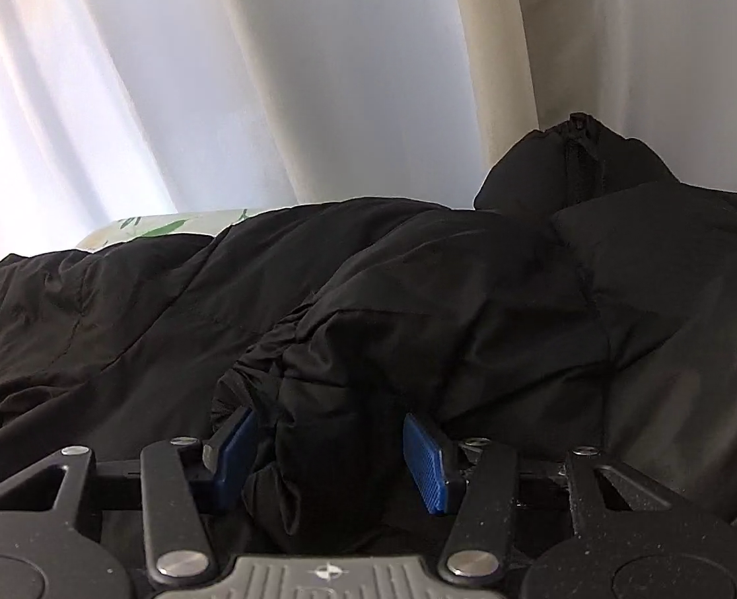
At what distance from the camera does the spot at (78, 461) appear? ~3 in
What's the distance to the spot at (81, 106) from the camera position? ~22 in
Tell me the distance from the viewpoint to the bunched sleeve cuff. ~5 in
